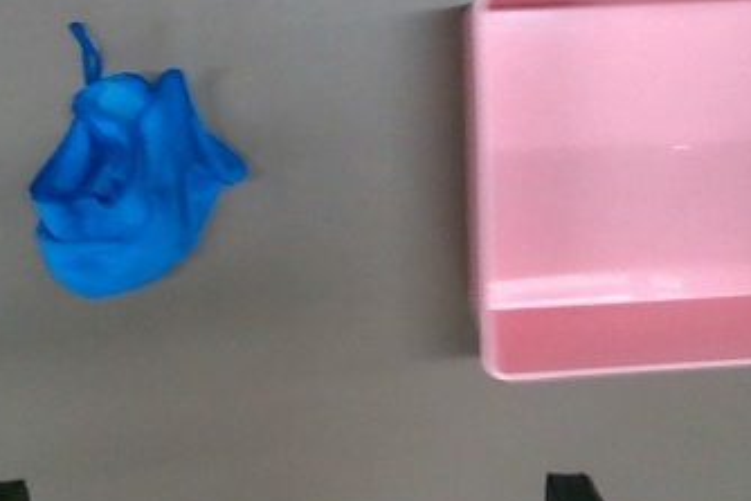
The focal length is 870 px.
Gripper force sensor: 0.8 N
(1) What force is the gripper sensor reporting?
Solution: The gripper force sensor is reporting 0.8 N.
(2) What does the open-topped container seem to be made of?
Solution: Glossy plastic
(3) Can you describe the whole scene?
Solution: A crumpled blue piece of fabric with a short loop or cord lies on a plain grey surface at the left. On the right is an open pink container, partly cut off by the edge of the photo. Two dark gripper tips show along the bottom edge.
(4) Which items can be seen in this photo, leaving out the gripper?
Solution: A blue cloth item and a pink container
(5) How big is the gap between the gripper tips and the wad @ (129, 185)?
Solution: Approximately 17.3 inches
